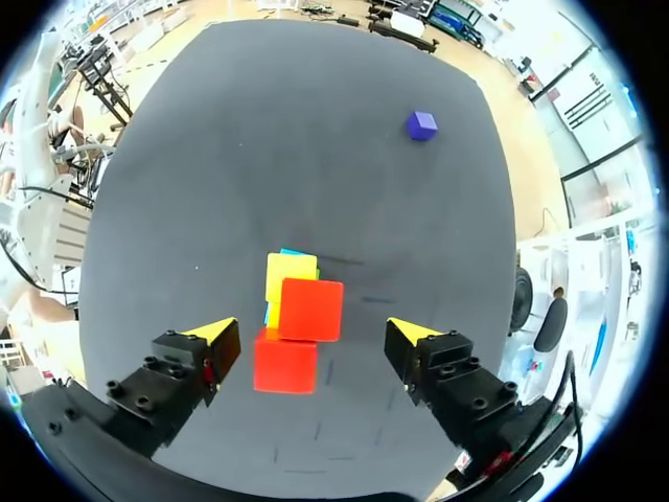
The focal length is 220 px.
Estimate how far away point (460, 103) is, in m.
0.294
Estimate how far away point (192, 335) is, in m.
0.076
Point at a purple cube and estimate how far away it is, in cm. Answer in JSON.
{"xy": [421, 124], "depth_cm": 23.7}
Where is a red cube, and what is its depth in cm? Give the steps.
Position in the image: (312, 303)
Opposite edges: (281, 308), (340, 312)
Apparent span = sqrt((340 - 281)**2 + (312 - 308)**2) = 59 px
Actual span ~ 2.9 cm
Distance = focal length * actual span / apparent span = 220 * 2.9 / 59 = 10.8 cm
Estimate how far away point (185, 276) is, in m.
0.206
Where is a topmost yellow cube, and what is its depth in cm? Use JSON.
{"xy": [282, 266], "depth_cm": 13.4}
